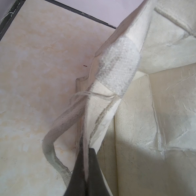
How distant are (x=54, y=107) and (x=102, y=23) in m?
0.42

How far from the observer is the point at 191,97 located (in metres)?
0.23

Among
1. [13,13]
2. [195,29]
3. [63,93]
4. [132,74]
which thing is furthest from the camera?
[13,13]

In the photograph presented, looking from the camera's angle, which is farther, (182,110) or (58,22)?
(58,22)

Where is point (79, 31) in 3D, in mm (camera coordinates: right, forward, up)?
(-75, 424, 250)

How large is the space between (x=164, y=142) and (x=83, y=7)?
545mm

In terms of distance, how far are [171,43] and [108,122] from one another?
131mm

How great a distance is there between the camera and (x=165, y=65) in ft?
0.75

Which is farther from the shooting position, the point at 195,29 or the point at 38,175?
the point at 38,175

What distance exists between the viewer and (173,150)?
0.858 ft

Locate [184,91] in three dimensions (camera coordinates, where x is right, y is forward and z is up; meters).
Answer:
(0.162, 0.230, 0.013)

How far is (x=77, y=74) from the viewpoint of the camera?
363 mm

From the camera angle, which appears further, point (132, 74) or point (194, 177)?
point (194, 177)

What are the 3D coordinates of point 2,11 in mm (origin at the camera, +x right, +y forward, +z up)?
(-354, 355, 300)

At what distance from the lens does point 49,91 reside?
1.017ft

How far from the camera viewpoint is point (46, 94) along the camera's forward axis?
304 millimetres

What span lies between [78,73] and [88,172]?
1.061ft

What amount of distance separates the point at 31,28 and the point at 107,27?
310 millimetres

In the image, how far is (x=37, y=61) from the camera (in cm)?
32.3

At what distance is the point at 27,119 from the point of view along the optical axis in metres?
0.27

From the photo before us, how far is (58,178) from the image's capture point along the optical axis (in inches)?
10.18

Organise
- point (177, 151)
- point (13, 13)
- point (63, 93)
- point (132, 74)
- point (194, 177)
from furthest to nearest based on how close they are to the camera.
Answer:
point (13, 13), point (63, 93), point (177, 151), point (194, 177), point (132, 74)

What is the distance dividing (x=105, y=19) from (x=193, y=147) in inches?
20.57
